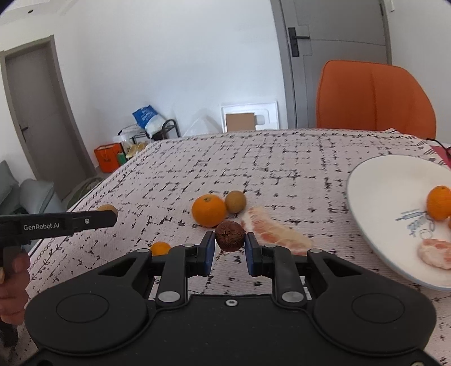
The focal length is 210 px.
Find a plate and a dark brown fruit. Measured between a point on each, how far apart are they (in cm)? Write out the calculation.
Plate: at (375, 197), depth ≈ 20.6 cm
Dark brown fruit: at (230, 236), depth ≈ 12.7 cm
Gap in the image plane ≈ 17.0 cm
Depth gap = 20.6 - 12.7 = 7.9 cm
Total distance = √(gap in the image plane² + depth gap²) = √(17.0² + 7.9²) = 18.7 cm
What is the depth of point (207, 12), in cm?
124.5
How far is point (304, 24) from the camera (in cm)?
112.2
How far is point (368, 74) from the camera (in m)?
0.546
